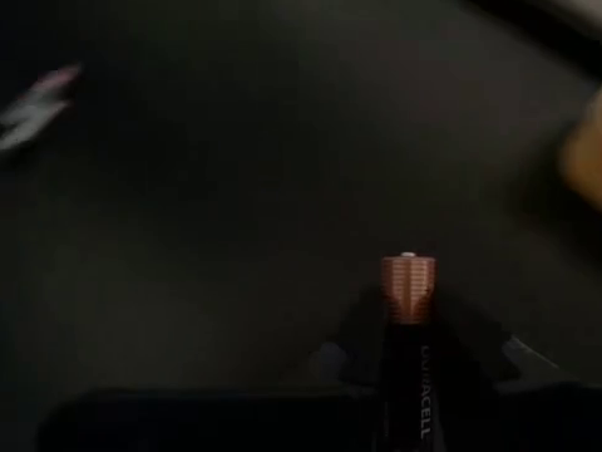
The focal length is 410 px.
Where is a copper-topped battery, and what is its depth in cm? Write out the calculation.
Location: (406, 269)
Edge pixels: (383, 288), (433, 288)
Apparent size = 433 - 383 = 50 px
Actual size: about 1.2 cm
Depth = focal length * actual size / apparent size = 410 * 1.2 / 50 = 9.8 cm
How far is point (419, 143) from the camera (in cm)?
26.6
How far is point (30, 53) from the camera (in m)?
0.254
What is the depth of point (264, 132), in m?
0.255
